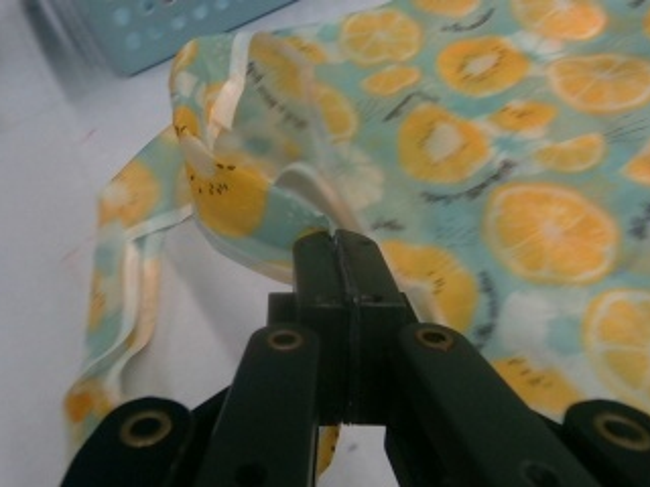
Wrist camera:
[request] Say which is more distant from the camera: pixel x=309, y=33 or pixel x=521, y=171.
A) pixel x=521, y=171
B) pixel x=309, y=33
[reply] B
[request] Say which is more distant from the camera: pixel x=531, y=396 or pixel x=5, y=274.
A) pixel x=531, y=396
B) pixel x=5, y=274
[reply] B
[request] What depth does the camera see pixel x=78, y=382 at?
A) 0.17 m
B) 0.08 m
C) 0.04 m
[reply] A
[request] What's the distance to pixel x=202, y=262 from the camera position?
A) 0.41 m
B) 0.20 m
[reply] B
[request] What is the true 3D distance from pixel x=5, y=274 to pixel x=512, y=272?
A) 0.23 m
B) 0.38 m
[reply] A
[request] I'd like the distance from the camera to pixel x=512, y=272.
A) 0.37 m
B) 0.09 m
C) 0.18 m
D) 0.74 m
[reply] C
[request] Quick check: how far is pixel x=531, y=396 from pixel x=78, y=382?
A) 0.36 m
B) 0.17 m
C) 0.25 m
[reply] B
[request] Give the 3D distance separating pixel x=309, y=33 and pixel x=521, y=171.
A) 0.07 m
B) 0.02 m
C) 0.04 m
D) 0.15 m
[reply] D
